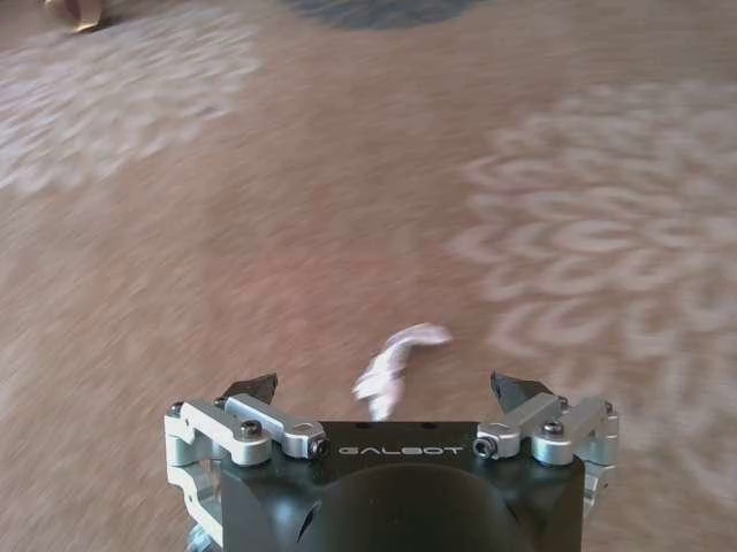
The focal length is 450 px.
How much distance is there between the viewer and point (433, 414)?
0.336 meters

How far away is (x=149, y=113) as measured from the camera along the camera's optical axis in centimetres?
65.8

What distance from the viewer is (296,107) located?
61.9cm

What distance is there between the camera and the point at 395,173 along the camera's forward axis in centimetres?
50.7

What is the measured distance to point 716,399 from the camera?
318 mm

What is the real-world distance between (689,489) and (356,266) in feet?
0.981

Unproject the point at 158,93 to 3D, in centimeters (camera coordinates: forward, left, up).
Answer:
(69.2, 31.6, 28.8)

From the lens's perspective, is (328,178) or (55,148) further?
(55,148)

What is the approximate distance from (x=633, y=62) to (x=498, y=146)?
0.259 m

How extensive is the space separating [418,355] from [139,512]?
233mm

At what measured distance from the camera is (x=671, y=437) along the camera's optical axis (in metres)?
0.306

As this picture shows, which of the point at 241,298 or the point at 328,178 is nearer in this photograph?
the point at 241,298

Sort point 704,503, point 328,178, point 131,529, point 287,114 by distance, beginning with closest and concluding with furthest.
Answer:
point 704,503
point 131,529
point 328,178
point 287,114

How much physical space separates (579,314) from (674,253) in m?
0.115

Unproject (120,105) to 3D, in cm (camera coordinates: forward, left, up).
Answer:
(68.0, 36.9, 26.6)

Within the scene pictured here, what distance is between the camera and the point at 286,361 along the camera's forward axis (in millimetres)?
377

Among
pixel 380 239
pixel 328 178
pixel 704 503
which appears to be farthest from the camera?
pixel 328 178

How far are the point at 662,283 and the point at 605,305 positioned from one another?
57 millimetres

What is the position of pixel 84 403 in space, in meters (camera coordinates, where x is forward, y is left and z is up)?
(0.375, 0.233, -0.104)

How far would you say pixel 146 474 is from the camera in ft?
1.091

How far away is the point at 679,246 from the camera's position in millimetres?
401

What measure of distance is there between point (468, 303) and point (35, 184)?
57.2cm

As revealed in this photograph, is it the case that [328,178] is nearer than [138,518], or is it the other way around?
[138,518]
